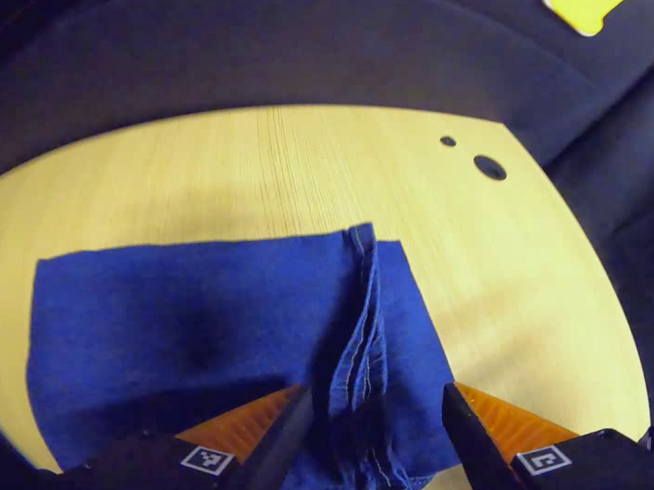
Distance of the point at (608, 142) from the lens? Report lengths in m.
0.389 meters
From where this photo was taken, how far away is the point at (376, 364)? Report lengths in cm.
18.4 centimeters
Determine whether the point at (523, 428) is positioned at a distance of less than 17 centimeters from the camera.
yes
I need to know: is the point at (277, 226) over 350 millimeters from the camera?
no
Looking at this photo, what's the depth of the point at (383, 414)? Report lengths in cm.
16.5 centimeters
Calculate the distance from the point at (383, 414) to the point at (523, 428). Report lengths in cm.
11.1 centimeters
